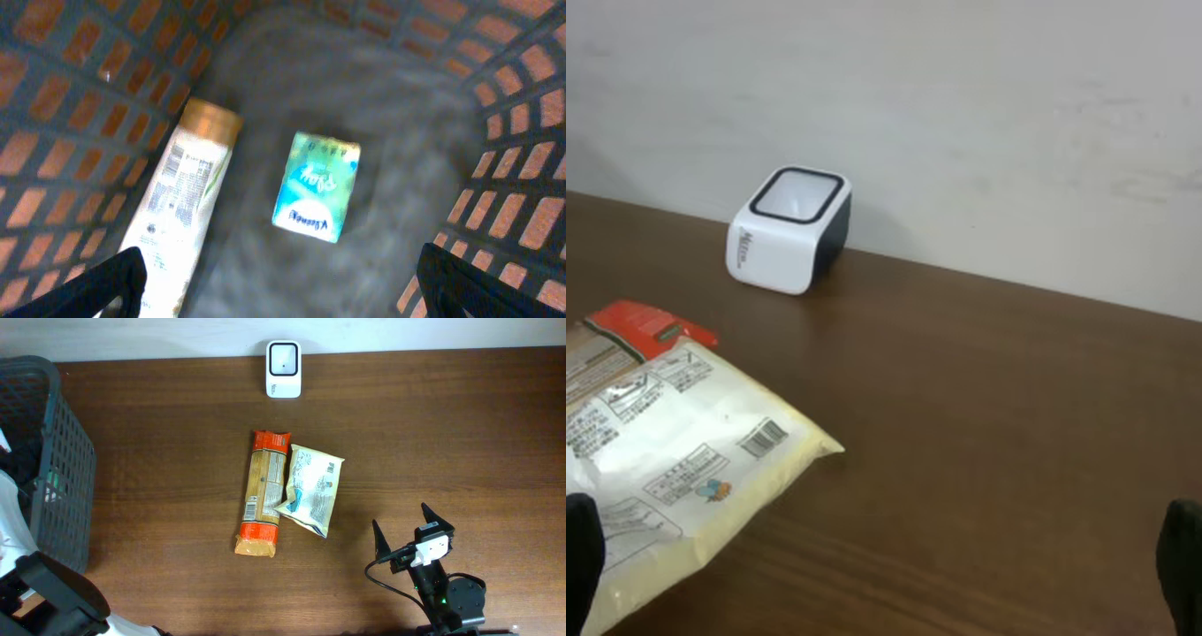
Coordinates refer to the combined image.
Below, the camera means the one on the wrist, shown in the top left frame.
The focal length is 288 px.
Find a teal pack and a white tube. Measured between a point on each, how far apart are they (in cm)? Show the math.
Teal pack: pixel (315, 187), depth ≈ 21.8 cm
White tube: pixel (181, 194), depth ≈ 22.7 cm
Offset in the image plane ≈ 10.5 cm
Depth offset = 22.7 - 21.8 = 0.9 cm
Straight-line distance = √(offset in the image plane² + depth offset²) = √(10.5² + 0.9²) = 10.5 cm
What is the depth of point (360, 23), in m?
0.23
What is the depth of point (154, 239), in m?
0.23
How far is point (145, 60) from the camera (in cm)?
20.9
